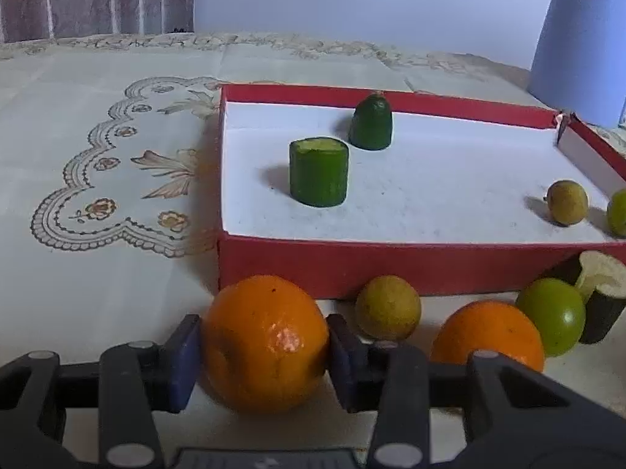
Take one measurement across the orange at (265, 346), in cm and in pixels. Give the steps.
Real size ≈ 4.3 cm
Endpoints: (265, 275), (265, 413)
Size in the image = 413 - 275 = 138 px
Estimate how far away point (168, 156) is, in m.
0.30
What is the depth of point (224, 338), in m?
0.13
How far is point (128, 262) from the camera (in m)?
0.21
